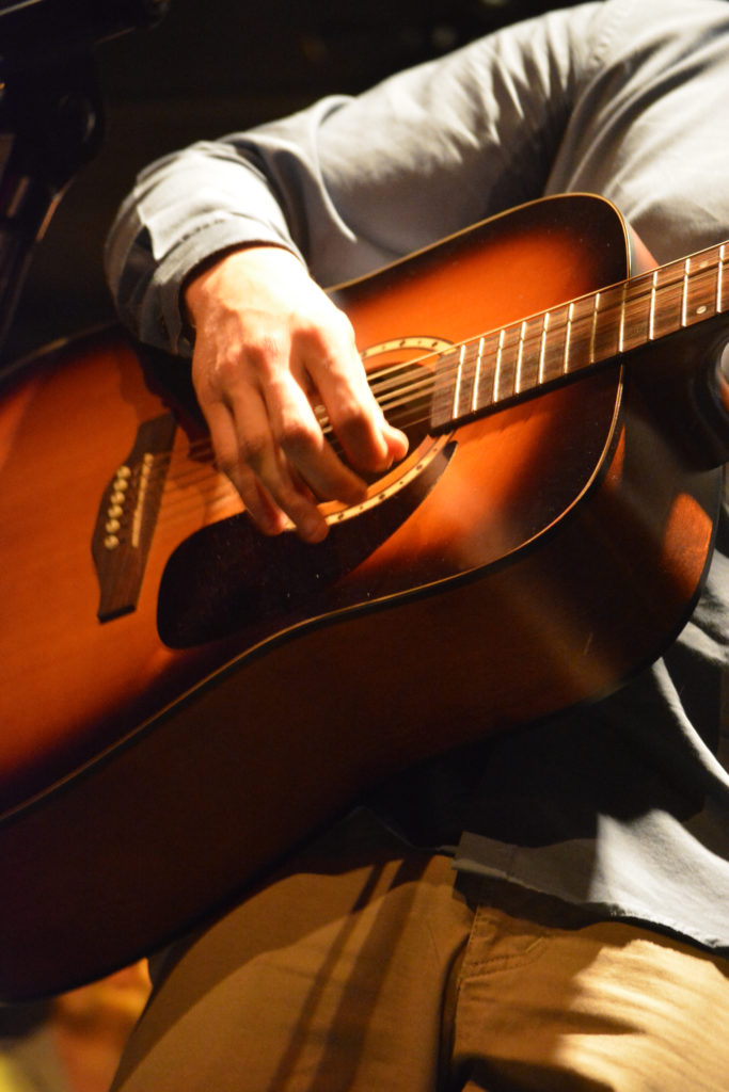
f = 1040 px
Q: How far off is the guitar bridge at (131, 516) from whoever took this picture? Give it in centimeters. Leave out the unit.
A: 79
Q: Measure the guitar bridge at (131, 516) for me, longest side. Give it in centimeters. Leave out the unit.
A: 16
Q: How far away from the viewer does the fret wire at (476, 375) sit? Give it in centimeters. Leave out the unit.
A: 70
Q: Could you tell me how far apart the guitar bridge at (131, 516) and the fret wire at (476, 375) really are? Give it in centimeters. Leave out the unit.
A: 29
